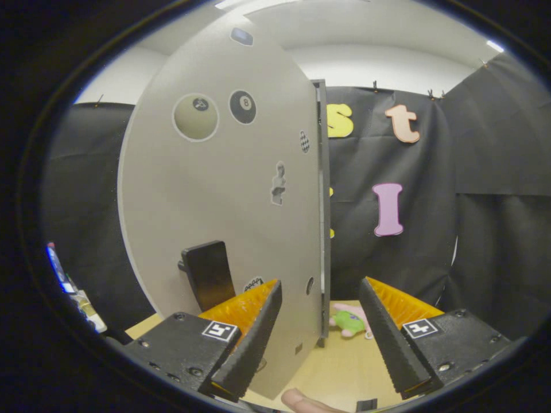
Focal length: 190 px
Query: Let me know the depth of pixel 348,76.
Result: 33.2 inches
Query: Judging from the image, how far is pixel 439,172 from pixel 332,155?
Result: 23.6 inches
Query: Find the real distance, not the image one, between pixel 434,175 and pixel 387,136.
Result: 13.9 inches
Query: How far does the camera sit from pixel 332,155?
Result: 35.1 inches
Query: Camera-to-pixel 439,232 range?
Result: 27.9 inches
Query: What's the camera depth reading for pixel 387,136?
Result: 30.8 inches
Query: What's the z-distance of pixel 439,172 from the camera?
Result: 27.3 inches
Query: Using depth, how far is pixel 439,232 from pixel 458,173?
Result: 15.4 inches
